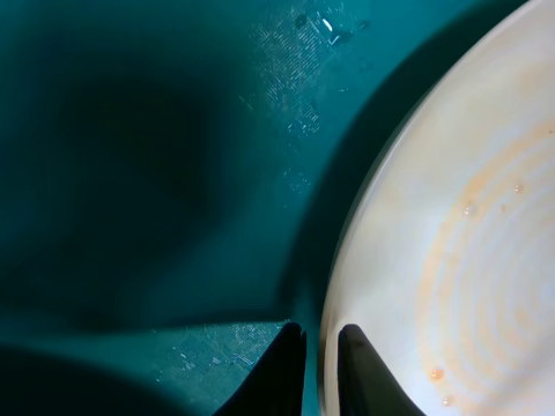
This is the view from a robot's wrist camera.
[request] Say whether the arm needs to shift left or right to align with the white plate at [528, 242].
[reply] right
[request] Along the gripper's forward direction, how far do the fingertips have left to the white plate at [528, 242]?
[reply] about 2.8 centimetres
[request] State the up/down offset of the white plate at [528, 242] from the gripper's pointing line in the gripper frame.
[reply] up 1.2 centimetres
